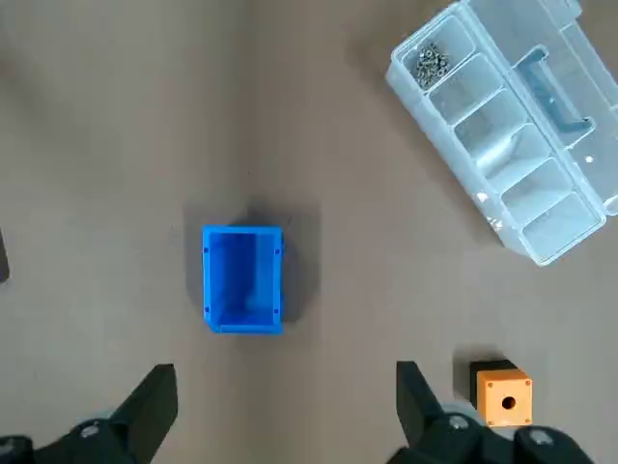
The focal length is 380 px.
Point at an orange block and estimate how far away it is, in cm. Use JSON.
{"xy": [501, 392], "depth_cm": 57.1}
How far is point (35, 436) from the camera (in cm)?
66.8
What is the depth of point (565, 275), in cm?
60.9
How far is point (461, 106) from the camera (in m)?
0.566
